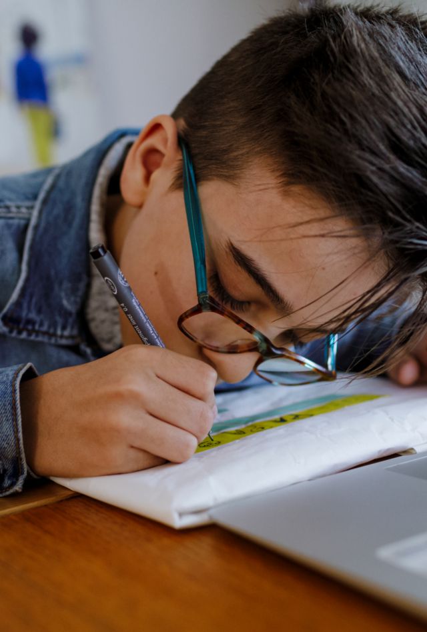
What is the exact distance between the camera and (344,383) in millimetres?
715

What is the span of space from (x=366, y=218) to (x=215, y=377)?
0.17m

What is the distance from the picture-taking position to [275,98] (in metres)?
0.55

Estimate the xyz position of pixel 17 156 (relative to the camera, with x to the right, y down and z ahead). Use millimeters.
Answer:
(-550, -449, 1611)

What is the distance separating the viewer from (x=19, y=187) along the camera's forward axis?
2.59 feet

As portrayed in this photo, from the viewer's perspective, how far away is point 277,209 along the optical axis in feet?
1.63

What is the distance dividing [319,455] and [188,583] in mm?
165

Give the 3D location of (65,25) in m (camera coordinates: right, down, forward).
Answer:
(-0.42, -0.84, 1.65)

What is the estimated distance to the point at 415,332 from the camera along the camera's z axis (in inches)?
22.3

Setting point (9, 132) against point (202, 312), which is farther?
point (9, 132)

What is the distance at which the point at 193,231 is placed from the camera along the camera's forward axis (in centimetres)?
55

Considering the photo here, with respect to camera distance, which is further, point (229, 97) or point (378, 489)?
point (229, 97)

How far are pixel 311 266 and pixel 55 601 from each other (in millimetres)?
322

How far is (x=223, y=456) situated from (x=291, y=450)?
1.9 inches

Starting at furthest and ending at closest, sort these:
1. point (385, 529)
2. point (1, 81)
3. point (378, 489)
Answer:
point (1, 81)
point (378, 489)
point (385, 529)

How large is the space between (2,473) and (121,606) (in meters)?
0.21

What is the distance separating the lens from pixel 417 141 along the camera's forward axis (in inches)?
17.7

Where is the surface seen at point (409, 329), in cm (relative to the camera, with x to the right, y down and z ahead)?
(19, 1, 56)

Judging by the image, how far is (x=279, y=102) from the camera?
54cm

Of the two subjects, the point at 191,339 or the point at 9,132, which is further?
the point at 9,132

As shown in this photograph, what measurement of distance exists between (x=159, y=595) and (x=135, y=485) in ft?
0.39

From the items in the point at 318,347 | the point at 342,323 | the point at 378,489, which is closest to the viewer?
the point at 378,489

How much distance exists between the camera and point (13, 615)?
26 cm
